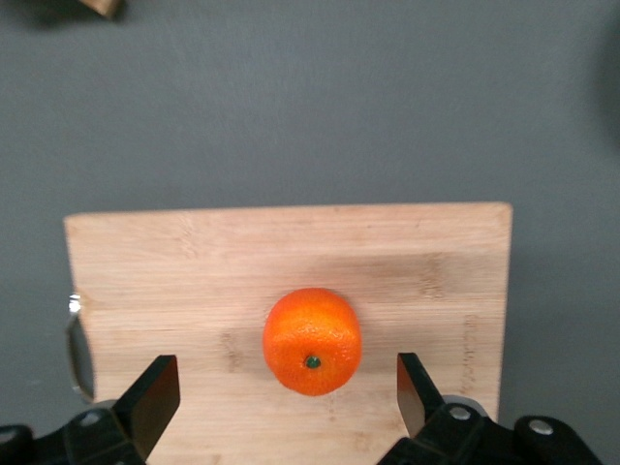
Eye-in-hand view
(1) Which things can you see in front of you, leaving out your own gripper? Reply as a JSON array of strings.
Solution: ["orange citrus fruit", "wooden cutting board with a metal handle", "grey surface", "partly visible wooden object at the top edge"]
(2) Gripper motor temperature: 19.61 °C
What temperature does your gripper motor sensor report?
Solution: My gripper motor temperature reads 19.61 °C.
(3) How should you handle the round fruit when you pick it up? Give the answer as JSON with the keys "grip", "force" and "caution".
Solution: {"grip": "close the jaws on opposite sides around its middle", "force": "gentle", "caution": "it may roll if nudged and its skin can bruise if squeezed hard"}
(4) What's the straight distance from the spot at pixel (524,176) over to the board near (194,281) in inches?
Solution: 10.3 inches
(5) If I'm looking through this camera, how far away is the spot at pixel (83,409) in inches?
Solution: 12.5 inches
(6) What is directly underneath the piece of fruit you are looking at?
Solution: The fruit is resting on a wooden cutting board.
